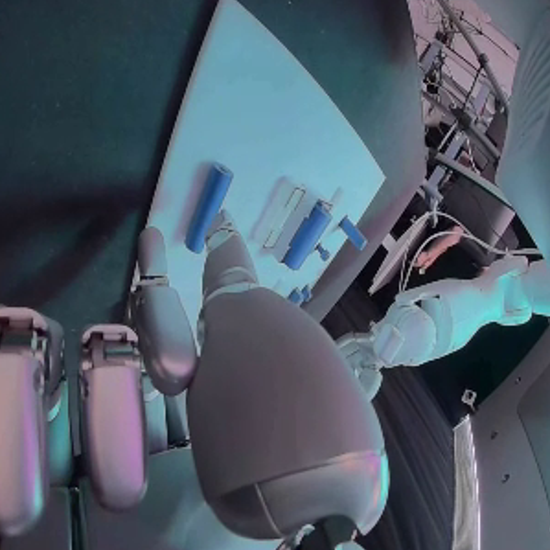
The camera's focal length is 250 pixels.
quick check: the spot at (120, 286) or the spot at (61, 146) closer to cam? The spot at (61, 146).
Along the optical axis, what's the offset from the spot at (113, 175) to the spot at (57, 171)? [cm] My estimate is -2.4 cm.
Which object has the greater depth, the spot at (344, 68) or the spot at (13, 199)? The spot at (344, 68), I'd say.
